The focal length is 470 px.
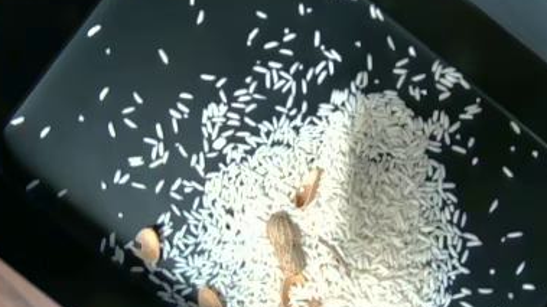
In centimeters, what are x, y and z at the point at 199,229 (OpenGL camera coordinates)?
(-3.3, -3.5, -21.7)

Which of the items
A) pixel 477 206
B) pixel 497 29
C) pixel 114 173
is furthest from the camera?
pixel 114 173

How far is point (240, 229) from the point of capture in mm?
214

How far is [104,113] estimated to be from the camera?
0.226 m

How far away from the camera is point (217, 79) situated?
22.0cm

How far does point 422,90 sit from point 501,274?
0.092 m

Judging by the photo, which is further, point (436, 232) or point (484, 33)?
point (436, 232)

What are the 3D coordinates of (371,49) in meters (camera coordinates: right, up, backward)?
(0.045, 0.047, -0.212)

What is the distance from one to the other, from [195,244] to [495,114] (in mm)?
149

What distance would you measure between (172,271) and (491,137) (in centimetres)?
15.8

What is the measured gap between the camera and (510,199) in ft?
0.659

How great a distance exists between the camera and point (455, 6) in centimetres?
17.6

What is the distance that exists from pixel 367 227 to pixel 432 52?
84mm

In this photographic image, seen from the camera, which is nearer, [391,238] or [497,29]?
[497,29]

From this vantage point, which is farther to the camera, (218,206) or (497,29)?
(218,206)

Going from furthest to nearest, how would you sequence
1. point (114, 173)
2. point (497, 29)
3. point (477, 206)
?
point (114, 173)
point (477, 206)
point (497, 29)

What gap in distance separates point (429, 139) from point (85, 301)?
16.0cm

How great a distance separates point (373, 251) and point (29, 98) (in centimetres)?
17.2

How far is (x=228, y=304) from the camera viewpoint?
0.699ft

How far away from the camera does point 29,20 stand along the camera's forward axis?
210 millimetres

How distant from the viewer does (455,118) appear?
206 mm

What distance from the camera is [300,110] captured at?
21.4 cm

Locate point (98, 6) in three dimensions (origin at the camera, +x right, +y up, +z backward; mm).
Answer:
(-78, 66, -230)
